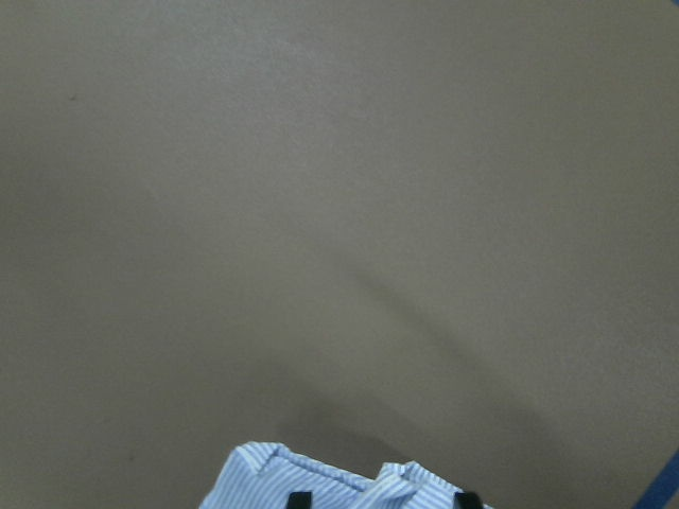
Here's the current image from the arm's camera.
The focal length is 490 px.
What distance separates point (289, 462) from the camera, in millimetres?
About 197 millimeters
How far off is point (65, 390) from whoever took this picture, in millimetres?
About 231 millimeters
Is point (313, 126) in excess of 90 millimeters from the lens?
Yes
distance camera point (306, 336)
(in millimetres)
About 224 millimeters
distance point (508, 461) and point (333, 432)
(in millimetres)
About 77 millimeters
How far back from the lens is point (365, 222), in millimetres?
About 226 millimeters
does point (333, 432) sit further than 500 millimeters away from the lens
No
